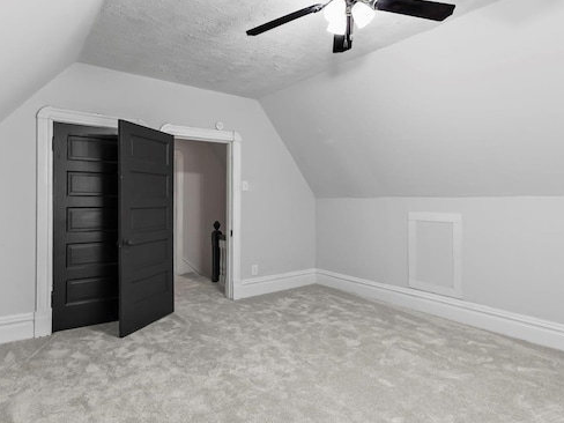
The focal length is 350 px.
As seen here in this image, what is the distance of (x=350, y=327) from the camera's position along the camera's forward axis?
347 cm

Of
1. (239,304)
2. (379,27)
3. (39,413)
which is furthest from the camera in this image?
(239,304)

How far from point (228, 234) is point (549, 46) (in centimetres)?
345

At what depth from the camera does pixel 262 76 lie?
3.72m

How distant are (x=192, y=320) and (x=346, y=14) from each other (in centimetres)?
304

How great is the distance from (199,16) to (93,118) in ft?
5.19

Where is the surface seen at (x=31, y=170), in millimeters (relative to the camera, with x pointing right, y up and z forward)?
(-2268, 372, 3061)

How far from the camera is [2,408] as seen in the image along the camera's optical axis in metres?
2.01

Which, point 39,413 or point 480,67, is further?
point 480,67

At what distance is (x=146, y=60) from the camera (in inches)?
127

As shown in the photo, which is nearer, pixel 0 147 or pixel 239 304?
pixel 0 147

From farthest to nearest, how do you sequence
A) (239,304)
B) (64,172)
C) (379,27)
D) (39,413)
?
1. (239,304)
2. (64,172)
3. (379,27)
4. (39,413)

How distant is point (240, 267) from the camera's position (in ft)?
14.7

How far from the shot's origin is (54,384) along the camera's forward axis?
2.28 m

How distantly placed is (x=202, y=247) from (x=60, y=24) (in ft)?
14.2

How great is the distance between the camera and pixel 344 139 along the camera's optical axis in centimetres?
416

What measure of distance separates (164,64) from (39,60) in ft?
3.97

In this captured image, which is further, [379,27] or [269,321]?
[269,321]

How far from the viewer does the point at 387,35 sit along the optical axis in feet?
9.30

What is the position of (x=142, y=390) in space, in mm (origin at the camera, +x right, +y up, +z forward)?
(-908, -1159, 2255)

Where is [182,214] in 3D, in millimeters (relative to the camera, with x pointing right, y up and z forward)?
(-1760, -49, 6070)

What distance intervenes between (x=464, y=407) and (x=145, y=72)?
384 cm

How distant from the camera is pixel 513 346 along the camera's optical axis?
309 cm
